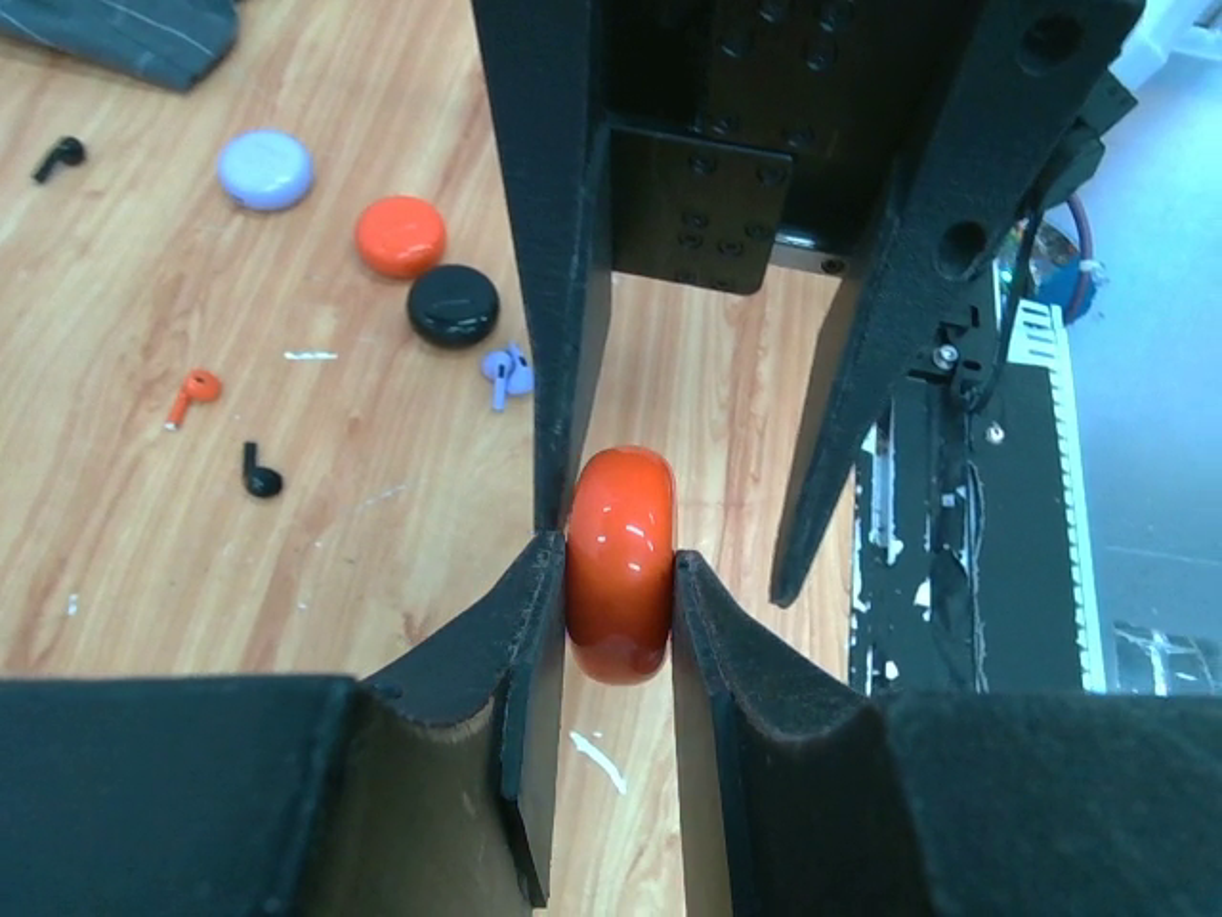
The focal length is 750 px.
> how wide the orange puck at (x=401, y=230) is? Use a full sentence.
The estimated width of the orange puck at (x=401, y=230) is 48 mm.
